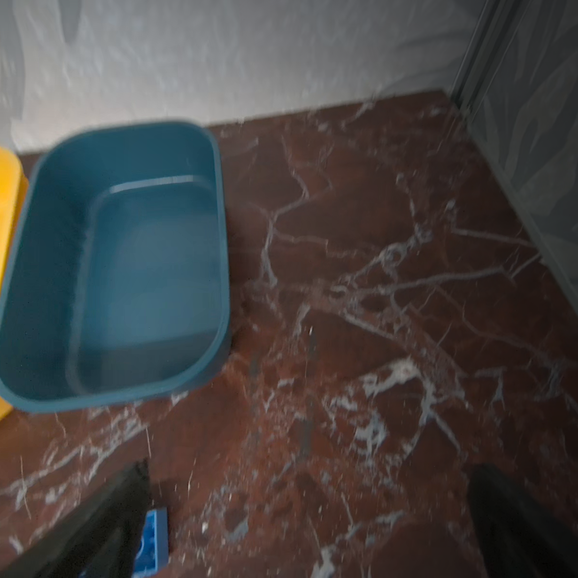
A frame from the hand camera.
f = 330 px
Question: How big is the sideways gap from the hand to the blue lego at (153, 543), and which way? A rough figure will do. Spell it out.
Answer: left by ten centimetres

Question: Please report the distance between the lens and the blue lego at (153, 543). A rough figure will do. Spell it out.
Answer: twenty-two centimetres

